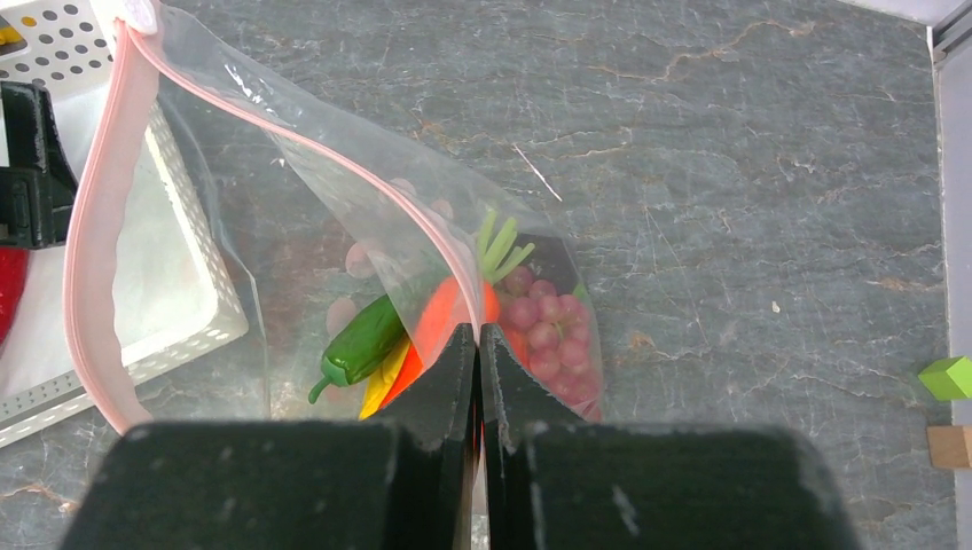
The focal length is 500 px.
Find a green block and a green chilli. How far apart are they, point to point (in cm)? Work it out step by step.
Green block: at (946, 376), depth ≈ 38.3 cm
Green chilli: at (365, 338), depth ≈ 27.3 cm
Difference across the image ≈ 42.7 cm
Depth difference = 38.3 - 27.3 = 11.0 cm
Straight-line distance = √(difference across the image² + depth difference²) = √(42.7² + 11.0²) = 44.1 cm
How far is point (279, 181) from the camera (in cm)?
41.5
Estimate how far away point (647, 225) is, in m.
0.428
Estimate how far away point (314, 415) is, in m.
0.358
